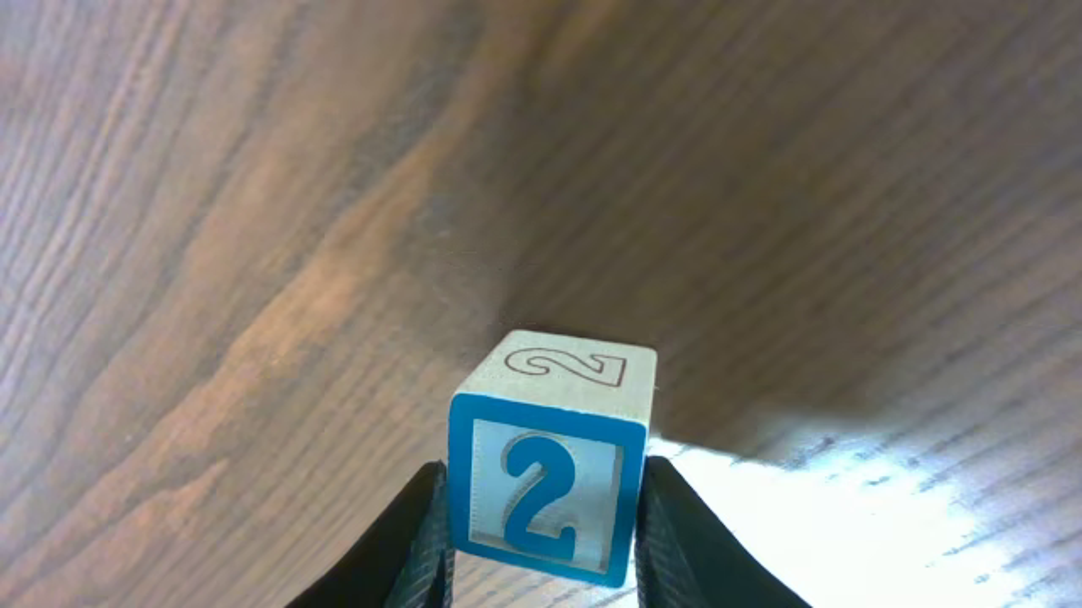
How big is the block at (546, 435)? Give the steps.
Actual span: about 4.0 cm
Edges: (529, 565), (560, 336)
Span in pixels = sqrt((560 - 529)^2 + (565 - 336)^2) = 231 px
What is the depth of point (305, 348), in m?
0.136
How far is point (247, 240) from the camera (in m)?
0.135
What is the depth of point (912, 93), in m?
0.080
